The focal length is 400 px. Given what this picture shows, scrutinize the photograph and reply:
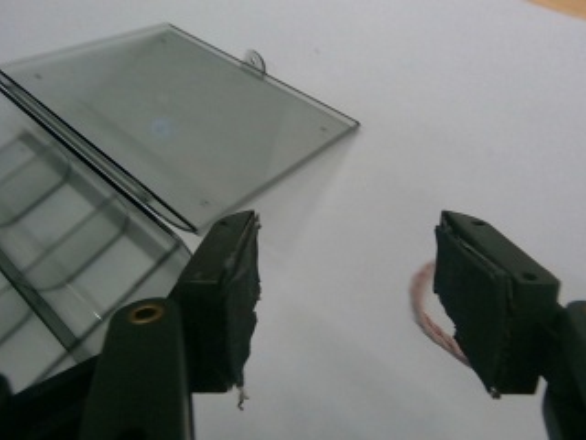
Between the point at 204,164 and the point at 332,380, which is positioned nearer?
the point at 332,380

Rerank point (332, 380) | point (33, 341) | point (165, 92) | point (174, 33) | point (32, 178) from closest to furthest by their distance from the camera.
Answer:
1. point (332, 380)
2. point (33, 341)
3. point (32, 178)
4. point (165, 92)
5. point (174, 33)

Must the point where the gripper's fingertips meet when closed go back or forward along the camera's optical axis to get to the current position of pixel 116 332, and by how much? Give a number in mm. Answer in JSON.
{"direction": "back", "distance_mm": 48}

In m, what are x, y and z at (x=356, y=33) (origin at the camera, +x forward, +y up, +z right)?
(0.287, 0.136, 0.046)

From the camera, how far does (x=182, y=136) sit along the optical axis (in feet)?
0.84

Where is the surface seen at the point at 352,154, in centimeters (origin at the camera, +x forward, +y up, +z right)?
(23.2, 3.8, 3.5)

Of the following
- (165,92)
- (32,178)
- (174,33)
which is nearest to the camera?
(32,178)

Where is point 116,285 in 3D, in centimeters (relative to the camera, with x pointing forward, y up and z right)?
(20.8, -3.3, -9.0)

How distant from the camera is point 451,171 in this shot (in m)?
0.22

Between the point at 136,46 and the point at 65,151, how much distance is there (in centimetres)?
12.0

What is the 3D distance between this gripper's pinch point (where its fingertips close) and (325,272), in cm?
8.7

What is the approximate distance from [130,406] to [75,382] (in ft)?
0.06

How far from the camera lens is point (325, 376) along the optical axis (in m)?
0.17

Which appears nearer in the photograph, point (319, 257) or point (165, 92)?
point (319, 257)

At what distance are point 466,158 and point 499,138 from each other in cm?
2.6

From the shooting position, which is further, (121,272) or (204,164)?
(204,164)

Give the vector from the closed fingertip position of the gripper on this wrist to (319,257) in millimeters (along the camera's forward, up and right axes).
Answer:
(89, -13, -1)

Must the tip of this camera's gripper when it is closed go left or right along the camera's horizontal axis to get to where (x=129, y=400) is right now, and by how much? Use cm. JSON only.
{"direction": "left", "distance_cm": 3.6}

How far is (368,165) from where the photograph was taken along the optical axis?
226 millimetres

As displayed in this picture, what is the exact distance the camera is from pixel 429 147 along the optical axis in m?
0.23

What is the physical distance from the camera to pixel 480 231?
8.6cm

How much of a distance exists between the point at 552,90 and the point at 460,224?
20.8 cm

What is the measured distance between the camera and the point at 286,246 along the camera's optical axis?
20.7 cm

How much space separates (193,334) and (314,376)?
0.12 meters

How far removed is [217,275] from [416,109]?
0.21 metres

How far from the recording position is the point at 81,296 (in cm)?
20.7

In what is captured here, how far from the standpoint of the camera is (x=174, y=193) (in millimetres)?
232
